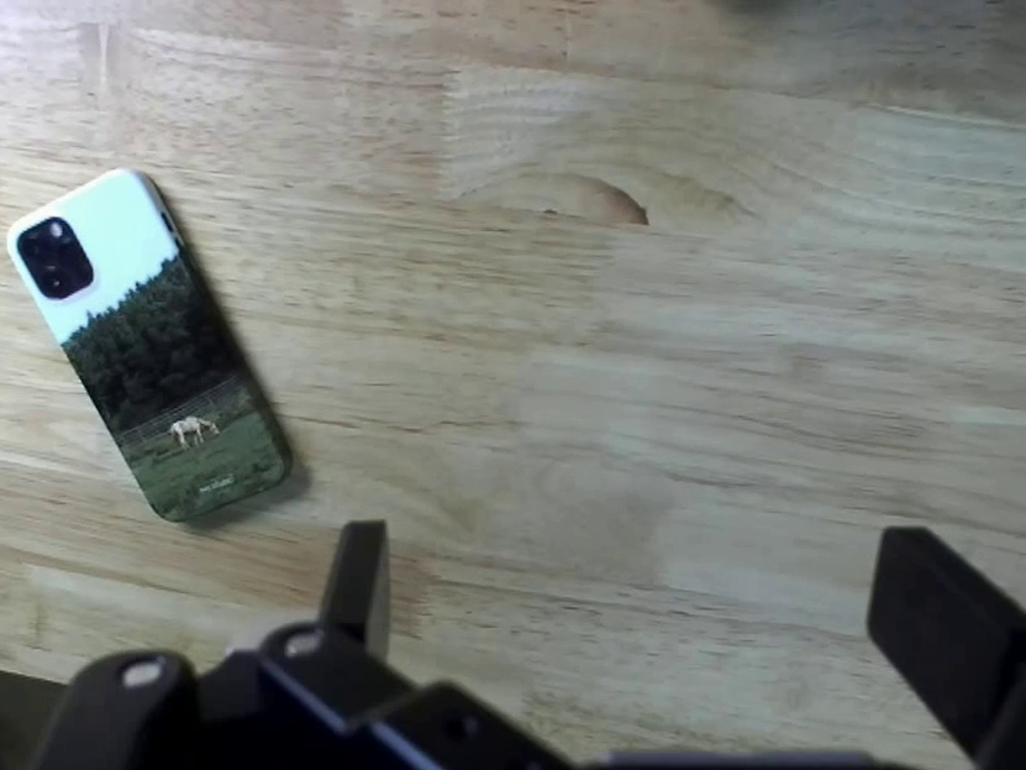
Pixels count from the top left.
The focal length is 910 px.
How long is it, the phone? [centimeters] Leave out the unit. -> 15.5
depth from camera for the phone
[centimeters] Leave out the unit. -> 39.5
